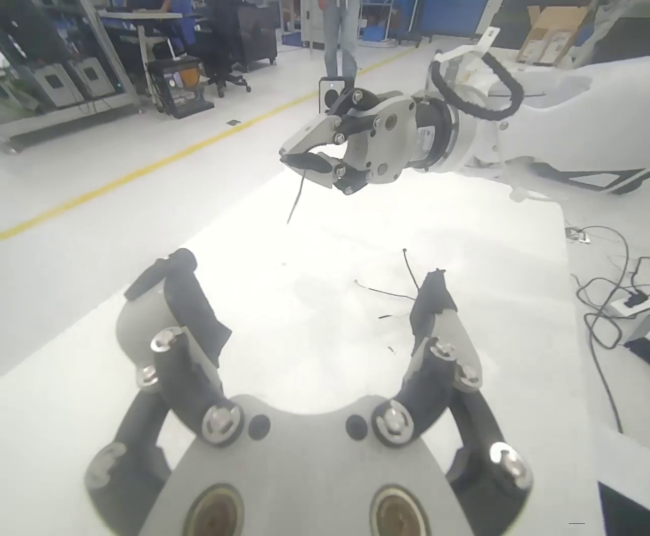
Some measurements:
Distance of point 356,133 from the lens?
0.20 metres

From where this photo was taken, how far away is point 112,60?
2.07 metres

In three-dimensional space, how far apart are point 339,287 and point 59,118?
3.07 metres

